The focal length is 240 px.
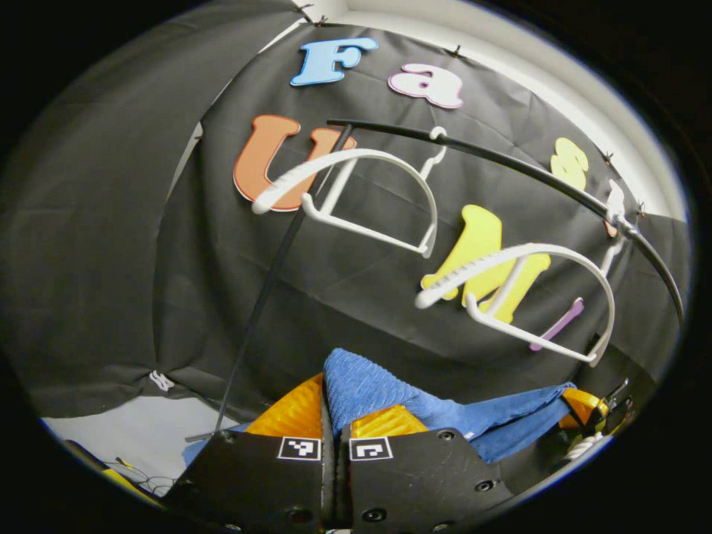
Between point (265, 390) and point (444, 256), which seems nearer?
point (444, 256)

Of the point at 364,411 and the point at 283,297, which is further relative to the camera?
the point at 283,297

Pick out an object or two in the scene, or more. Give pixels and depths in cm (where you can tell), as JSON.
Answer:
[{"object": "pale floor", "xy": [139, 430]}, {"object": "black rail", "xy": [518, 167], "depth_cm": 19.1}, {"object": "blue ribbed garment", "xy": [375, 390], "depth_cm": 10.2}]

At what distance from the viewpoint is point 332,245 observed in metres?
0.553

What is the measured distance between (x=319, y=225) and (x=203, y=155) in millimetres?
424

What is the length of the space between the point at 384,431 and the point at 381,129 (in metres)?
0.354

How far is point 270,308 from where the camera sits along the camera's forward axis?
0.600 metres

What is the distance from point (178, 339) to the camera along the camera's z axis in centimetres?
61.6

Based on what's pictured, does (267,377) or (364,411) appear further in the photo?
(267,377)

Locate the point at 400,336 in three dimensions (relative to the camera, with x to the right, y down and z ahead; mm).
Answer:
(119, 203, 584)

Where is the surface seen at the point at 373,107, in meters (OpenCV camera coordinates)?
(0.057, -0.480, 0.492)

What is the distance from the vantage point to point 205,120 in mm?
454

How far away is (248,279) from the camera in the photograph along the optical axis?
1.989ft

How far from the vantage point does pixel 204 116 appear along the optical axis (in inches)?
17.57

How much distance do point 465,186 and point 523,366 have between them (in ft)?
2.168

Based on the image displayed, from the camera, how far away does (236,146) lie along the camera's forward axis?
1.676ft

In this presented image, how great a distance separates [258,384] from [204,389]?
28.2 centimetres

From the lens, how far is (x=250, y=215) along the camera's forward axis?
0.558 meters
